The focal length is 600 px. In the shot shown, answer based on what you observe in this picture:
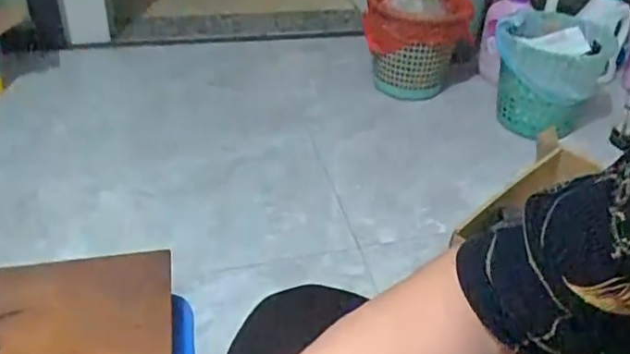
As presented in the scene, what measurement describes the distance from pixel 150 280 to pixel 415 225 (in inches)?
24.04

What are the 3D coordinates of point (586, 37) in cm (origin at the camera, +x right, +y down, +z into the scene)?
(58.1, -29.8, 123.2)

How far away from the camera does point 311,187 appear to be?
162.0 cm

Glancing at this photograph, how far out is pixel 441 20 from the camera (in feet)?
4.65

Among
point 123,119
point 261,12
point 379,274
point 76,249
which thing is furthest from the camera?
point 261,12

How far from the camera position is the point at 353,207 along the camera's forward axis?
3.549 ft

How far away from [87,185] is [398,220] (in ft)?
2.01

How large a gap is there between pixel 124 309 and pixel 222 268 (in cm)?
47.8

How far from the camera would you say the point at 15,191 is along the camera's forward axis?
3.912ft

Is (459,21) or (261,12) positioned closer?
(459,21)

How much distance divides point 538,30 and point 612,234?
3.561 ft

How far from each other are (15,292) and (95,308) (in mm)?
67

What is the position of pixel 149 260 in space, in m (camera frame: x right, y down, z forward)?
(-0.158, 0.080, 0.594)

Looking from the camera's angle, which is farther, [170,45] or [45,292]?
[170,45]

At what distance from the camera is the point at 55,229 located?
3.918ft

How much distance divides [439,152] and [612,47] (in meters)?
0.51

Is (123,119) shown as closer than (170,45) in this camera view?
Yes

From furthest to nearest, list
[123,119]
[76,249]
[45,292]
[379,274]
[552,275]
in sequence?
[123,119] → [76,249] → [379,274] → [45,292] → [552,275]

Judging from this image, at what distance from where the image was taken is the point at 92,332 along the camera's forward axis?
0.53 m

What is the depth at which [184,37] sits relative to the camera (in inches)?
62.96

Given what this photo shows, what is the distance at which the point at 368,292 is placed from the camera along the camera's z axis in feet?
3.30

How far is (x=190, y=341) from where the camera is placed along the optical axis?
1.790 ft

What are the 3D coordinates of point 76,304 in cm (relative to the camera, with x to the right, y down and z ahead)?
(-20.8, 11.1, 54.8)
